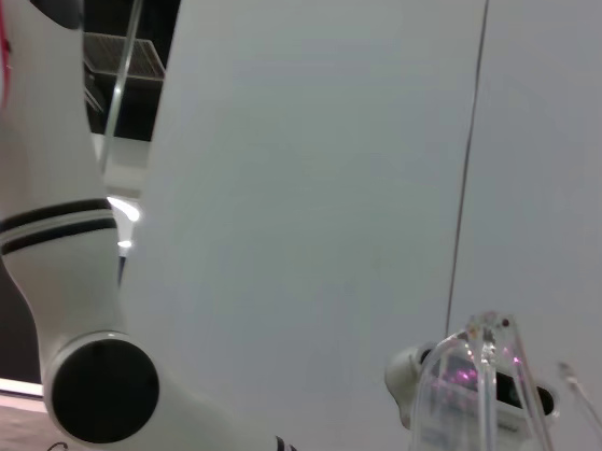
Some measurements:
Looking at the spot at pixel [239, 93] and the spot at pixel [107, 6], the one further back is the spot at pixel [107, 6].
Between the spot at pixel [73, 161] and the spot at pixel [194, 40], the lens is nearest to the spot at pixel [73, 161].
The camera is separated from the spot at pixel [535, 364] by 79.9 centimeters.
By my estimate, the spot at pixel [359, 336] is 80.4 centimeters from the camera.
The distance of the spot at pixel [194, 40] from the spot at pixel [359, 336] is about 47.1 centimeters.
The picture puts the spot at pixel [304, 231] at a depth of 84.8 centimeters.
